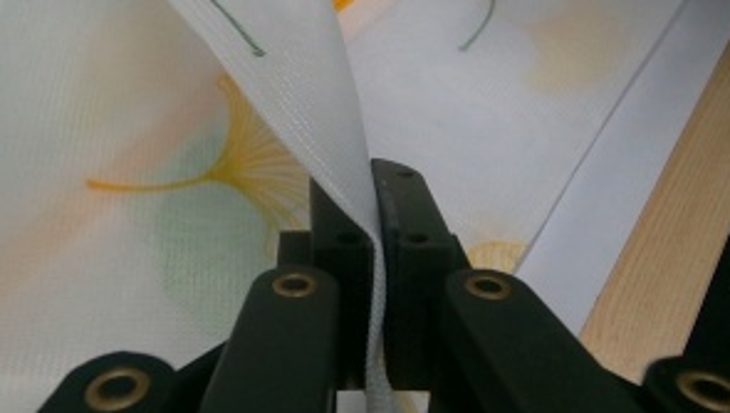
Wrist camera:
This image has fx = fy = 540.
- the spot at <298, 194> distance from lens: 13.9 centimetres
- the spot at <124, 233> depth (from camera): 12.5 centimetres
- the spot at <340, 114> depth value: 11.0 centimetres
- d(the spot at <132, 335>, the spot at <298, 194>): 5.3 centimetres
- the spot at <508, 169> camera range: 15.5 centimetres
